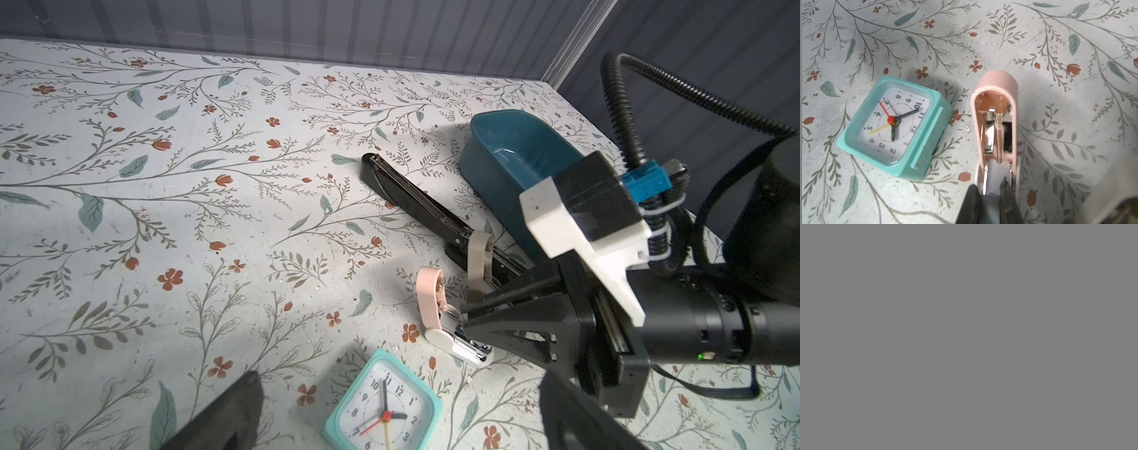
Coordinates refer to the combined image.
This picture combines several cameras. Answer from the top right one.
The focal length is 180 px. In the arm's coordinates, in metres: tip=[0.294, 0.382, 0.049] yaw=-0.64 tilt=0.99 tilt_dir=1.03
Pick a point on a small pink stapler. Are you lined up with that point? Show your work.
Small pink stapler: at (995, 90)
Where the gripper would land if lowered vertically: (990, 195)
Offset right in the picture ≈ 0.008 m
Offset up in the picture ≈ 0.040 m
Picture right, in the arm's axes = (cos(yaw), sin(yaw)) = (cos(-0.64), sin(-0.64)) = (0.802, -0.597)
Picture up, in the arm's axes = (-sin(yaw), cos(yaw)) = (0.597, 0.802)
Move = offset right × picture right + offset up × picture up = 0.008 × (0.802, -0.597) + 0.040 × (0.597, 0.802) = (0.030, 0.027) m
New position = tip + move = (0.294, 0.382) + (0.030, 0.027) = (0.324, 0.409) m
Length of the move = √(0.030² + 0.027²) = 0.040 m
Lined up (within 0.02 m)? 0.040 ≥ 0.02, so no
